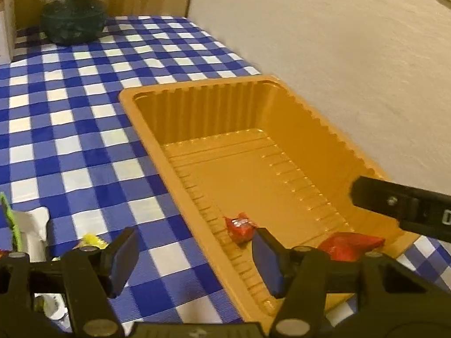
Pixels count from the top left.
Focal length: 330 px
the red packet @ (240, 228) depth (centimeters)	27.9
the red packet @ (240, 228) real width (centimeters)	2.6
